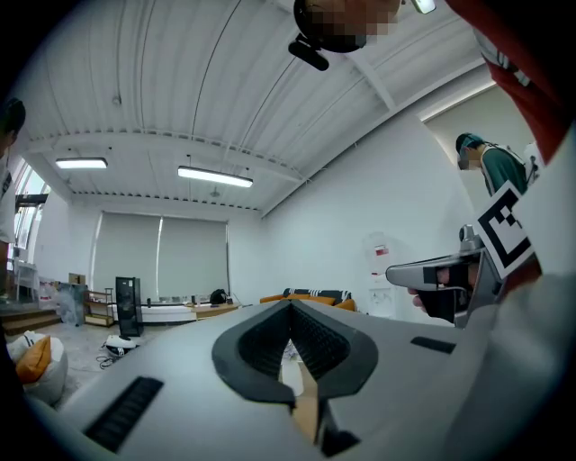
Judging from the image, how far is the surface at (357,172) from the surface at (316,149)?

2.7 feet.

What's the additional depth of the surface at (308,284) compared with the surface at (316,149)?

1.2 feet.

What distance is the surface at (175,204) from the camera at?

9.0 feet.

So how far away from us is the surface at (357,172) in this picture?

5.8 feet.

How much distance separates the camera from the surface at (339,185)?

6.7 feet.

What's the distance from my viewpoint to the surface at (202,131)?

4.9 feet.

